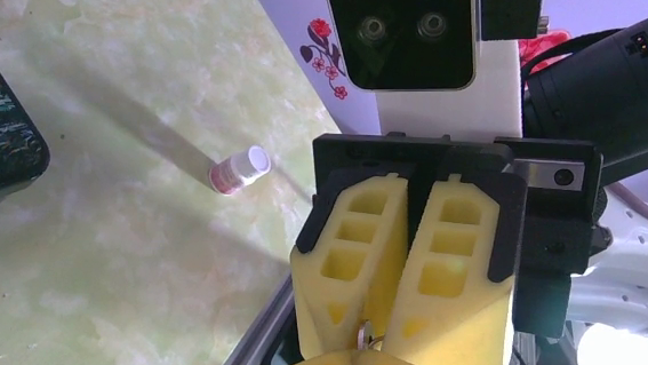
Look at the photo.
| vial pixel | <237, 171> |
